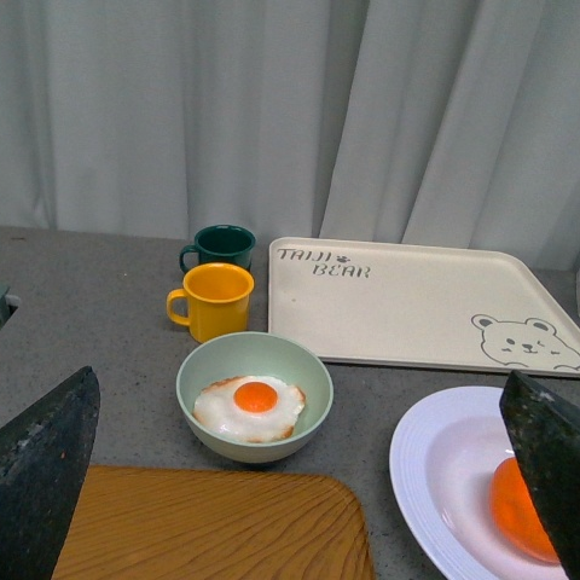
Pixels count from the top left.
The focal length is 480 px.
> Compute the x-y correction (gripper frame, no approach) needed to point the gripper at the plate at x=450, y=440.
16.3 cm to the right, 25.1 cm down.
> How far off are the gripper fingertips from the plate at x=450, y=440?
37.2 cm.
